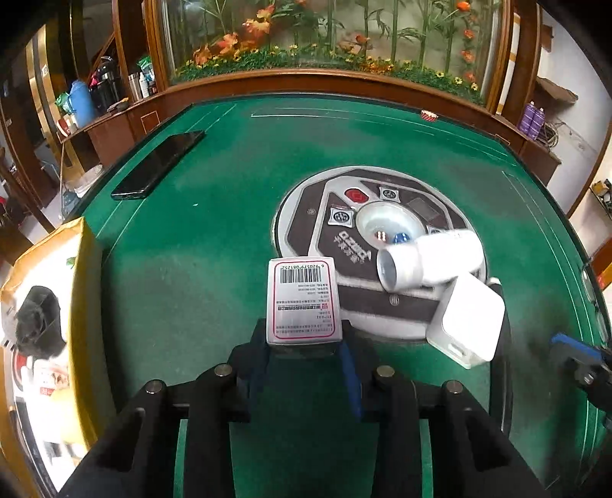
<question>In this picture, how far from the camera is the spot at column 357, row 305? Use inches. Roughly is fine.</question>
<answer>6</answer>
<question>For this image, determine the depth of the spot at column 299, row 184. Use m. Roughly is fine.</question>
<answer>0.22</answer>
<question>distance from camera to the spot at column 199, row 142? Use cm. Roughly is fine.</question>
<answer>29</answer>
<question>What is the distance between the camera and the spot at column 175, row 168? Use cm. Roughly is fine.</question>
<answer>25</answer>
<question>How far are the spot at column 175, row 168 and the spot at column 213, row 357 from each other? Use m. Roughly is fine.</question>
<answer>0.24</answer>
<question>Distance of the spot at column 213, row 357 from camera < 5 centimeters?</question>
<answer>nope</answer>
